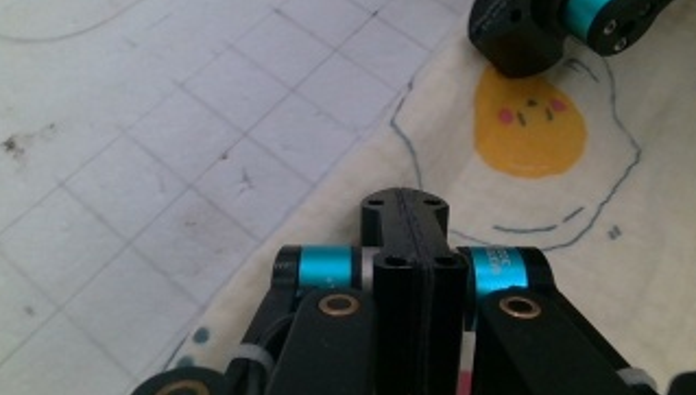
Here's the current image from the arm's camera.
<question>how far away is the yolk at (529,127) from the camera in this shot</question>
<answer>12.8 cm</answer>
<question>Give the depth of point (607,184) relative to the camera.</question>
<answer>12.7 cm</answer>
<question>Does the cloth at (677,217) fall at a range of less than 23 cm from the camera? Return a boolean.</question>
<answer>true</answer>
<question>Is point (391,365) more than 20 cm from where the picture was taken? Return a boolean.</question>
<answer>false</answer>
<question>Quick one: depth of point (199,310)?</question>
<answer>10.4 cm</answer>
